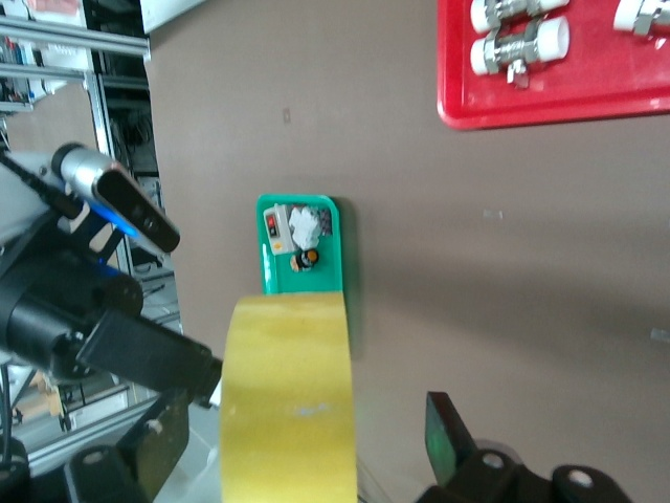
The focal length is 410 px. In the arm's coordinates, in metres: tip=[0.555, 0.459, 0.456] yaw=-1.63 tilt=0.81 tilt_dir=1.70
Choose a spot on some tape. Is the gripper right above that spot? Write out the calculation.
Tape: pixel (287, 398)
Where the gripper would land: (310, 400)
Offset right in the picture ≈ -0.004 m
Offset up in the picture ≈ 0.004 m
Picture right, in the arm's axes = (cos(yaw), sin(yaw)) = (cos(-1.63), sin(-1.63)) = (-0.059, -0.998)
Picture up, in the arm's axes = (-sin(yaw), cos(yaw)) = (0.998, -0.059)
Move = offset right × picture right + offset up × picture up = -0.004 × (-0.059, -0.998) + 0.004 × (0.998, -0.059) = (0.004, 0.004) m
New position = tip + move = (0.555, 0.459) + (0.004, 0.004) = (0.559, 0.463) m
Distance to move = √(0.004² + 0.004²) = 0.006 m
Lined up (within 0.02 m)? 0.006 < 0.02, so yes
